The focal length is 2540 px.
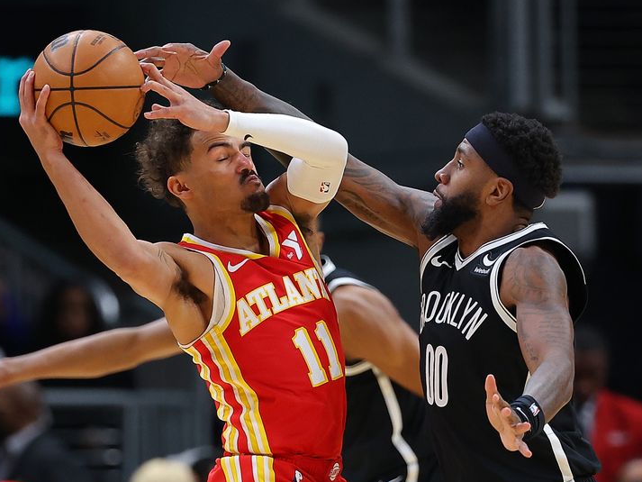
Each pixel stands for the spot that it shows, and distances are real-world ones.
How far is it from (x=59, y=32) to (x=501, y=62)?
6.37 metres

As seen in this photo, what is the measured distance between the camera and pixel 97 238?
8825 millimetres

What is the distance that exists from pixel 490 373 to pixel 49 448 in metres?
8.24

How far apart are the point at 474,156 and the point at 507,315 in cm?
88

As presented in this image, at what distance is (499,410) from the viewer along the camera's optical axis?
7913 millimetres

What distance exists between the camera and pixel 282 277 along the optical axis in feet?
32.0

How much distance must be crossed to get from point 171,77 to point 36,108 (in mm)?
1448

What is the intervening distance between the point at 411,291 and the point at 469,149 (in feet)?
44.4

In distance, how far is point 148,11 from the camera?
26631 millimetres

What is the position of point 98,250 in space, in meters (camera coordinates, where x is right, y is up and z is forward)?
(-0.78, -0.03, 8.88)

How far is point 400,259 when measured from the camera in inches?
928

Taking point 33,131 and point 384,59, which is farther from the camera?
point 384,59

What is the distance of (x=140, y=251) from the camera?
29.4 ft

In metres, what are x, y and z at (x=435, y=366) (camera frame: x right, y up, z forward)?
(0.43, -0.47, 9.62)

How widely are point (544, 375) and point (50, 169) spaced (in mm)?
1895

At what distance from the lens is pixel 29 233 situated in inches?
1116

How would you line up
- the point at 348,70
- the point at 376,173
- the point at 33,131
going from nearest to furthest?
the point at 33,131 → the point at 376,173 → the point at 348,70

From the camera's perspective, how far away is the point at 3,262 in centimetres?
2464

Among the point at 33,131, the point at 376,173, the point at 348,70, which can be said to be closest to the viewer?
the point at 33,131

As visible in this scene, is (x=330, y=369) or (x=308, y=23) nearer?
(x=330, y=369)

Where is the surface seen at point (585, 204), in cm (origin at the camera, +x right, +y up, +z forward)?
(229, 32, 2191)

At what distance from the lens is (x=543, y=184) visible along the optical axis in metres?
9.67
